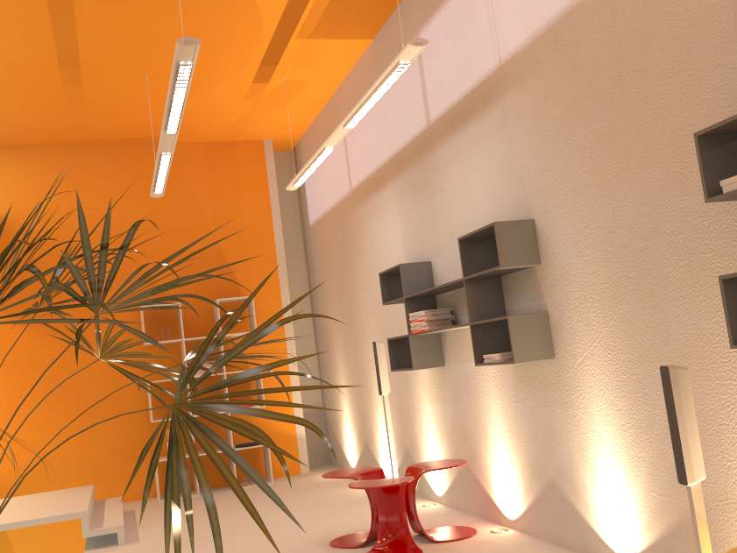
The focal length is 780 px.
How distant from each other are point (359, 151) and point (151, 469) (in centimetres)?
517

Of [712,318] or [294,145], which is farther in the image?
[294,145]

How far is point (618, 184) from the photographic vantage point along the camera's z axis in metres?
3.70

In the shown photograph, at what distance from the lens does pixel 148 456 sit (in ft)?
26.8

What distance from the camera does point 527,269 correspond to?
454cm

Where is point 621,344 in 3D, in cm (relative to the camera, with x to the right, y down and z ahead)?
(121, 33, 377)

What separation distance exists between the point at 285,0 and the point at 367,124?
1520mm

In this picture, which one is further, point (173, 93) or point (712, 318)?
point (173, 93)

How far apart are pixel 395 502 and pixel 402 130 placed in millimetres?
2891

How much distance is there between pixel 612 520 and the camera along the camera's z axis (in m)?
3.96

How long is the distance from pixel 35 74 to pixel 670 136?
5.20m

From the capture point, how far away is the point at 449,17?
521 centimetres

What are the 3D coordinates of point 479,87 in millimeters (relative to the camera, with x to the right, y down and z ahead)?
(696, -1186, 4901)

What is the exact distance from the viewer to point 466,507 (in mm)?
5612

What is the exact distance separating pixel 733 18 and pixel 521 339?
1.93 metres

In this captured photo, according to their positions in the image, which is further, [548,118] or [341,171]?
[341,171]

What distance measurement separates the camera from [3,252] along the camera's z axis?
2.28 m

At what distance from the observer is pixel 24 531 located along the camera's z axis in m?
7.70

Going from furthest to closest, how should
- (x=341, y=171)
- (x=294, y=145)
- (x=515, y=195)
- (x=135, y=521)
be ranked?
(x=294, y=145)
(x=341, y=171)
(x=135, y=521)
(x=515, y=195)

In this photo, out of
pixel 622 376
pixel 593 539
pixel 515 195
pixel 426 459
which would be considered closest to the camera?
pixel 622 376

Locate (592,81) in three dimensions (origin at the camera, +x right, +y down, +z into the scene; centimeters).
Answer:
(109, -94, 382)

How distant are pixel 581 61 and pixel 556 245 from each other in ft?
3.16

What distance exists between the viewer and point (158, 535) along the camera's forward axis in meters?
6.09
